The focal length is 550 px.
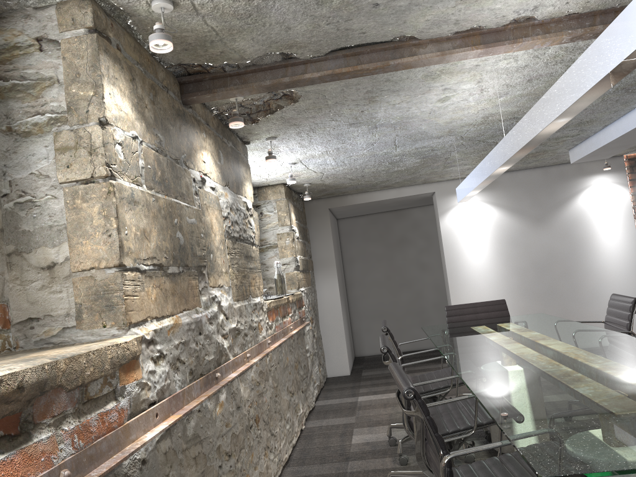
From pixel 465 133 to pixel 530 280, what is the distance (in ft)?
9.29

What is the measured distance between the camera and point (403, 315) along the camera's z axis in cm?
787

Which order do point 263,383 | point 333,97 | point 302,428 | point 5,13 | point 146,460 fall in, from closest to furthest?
point 146,460 → point 5,13 → point 333,97 → point 263,383 → point 302,428

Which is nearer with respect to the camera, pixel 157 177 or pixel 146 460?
pixel 146 460

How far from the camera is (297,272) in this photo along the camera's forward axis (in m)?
5.34

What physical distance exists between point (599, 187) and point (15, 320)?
6.35 m

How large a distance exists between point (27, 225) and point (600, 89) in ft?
5.88

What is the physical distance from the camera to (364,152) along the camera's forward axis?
177 inches

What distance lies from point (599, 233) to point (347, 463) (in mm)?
4440

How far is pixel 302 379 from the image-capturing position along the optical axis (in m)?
4.71

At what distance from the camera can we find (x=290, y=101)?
3.04 metres

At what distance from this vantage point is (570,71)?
175 cm

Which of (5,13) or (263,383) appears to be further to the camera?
(263,383)

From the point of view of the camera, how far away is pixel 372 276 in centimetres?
795

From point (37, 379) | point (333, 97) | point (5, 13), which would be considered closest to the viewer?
point (37, 379)

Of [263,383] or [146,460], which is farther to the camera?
[263,383]

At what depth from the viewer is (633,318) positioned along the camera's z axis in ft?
10.5

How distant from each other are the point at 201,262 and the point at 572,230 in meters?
5.26

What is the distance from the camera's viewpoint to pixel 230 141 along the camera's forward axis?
331 cm

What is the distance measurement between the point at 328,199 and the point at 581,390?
507cm

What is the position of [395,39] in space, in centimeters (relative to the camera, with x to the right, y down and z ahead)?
(34, -87, 240)

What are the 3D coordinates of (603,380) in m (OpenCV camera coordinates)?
(0.97, 0.48, 1.88)

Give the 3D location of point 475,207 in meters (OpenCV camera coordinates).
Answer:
(1.86, -0.36, 6.51)
